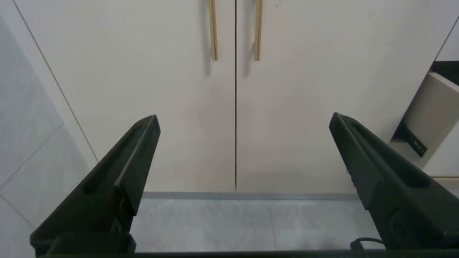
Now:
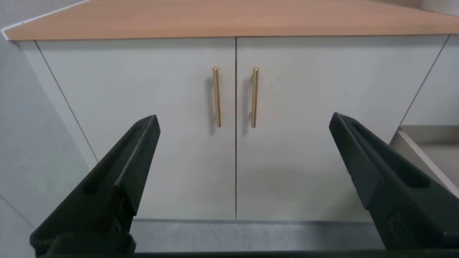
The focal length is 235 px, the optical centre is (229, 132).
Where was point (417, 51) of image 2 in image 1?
out of view
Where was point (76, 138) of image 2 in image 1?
[47, 83]
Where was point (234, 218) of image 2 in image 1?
[234, 190]
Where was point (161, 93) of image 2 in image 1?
[144, 16]
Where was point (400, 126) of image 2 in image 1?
[433, 64]
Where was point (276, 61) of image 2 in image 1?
out of view
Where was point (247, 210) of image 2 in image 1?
[248, 180]
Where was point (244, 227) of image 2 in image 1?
[245, 203]
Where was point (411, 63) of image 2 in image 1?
out of view
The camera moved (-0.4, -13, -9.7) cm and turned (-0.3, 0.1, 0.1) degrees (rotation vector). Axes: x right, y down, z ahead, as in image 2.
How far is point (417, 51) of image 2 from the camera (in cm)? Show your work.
Same point in image 1: out of view, so can't triangulate
Depth ≈ 45.5 cm
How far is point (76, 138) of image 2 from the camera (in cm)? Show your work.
Same point in image 1: (47, 83)
Lens distortion: small
Without the rotation = (47, 83) rotated by (0.3, -0.1, -0.1) degrees = (46, 82)
Parallax in y = 82 - 138 = -56 px
Pixels from centre = 82 - 132 = -50 px
Depth = (focal length × move down - pixels from centre × move ahead) / parallax = (235 × (-13) - (-50) × (-9.7)) / (-56) = (-3055 - 485) / (-56) = -3540 / (-56) = 63.2 cm
